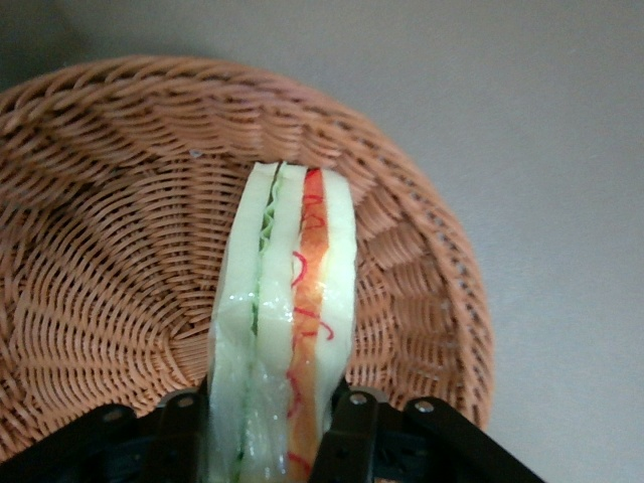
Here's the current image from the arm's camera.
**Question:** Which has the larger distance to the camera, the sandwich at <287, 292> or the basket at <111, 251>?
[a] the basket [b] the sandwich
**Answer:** [a] the basket

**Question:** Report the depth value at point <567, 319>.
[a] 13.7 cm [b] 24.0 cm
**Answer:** [b] 24.0 cm

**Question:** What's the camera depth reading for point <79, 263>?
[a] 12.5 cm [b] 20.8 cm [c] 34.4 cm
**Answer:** [b] 20.8 cm

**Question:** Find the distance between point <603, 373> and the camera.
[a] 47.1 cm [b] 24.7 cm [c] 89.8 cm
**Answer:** [b] 24.7 cm

